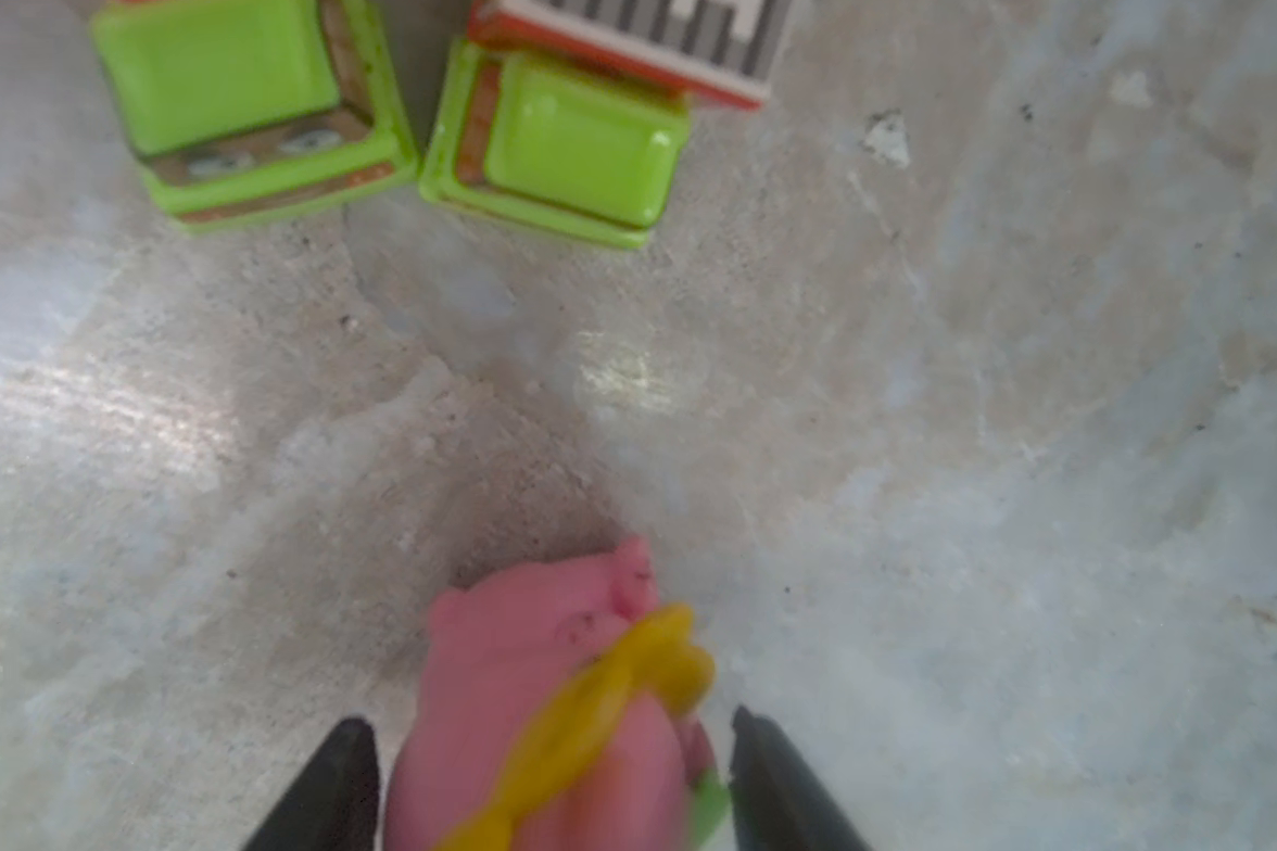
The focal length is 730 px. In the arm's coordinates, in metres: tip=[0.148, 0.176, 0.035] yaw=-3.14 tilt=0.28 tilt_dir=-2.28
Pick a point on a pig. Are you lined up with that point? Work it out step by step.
Pig: pixel (628, 827)
Going straight down, the gripper lands at: (519, 623)
Error right in the image ~ 0.002 m
Error up in the image ~ 0.016 m (measured in the arm's xy plane; from this camera angle, the point appears below the landing spot)
Image right, in the arm's axes = (cos(yaw), sin(yaw)) = (cos(-3.14), sin(-3.14)) = (-1.000, -0.002)
Image up, in the arm's axes = (-sin(yaw), cos(yaw)) = (0.002, -1.000)
Move = error right * image right + error up * image up = 0.002 * (-1.000, -0.002) + 0.016 * (0.002, -1.000) = (-0.002, -0.016) m
New position = tip + move = (0.148, 0.176) + (-0.002, -0.016) = (0.146, 0.160) m
Length of the move = sqrt((-0.002)**2 + (-0.016)**2) = 0.016 m
Lined up (within 0.02 m)? 0.016 < 0.02, so yes
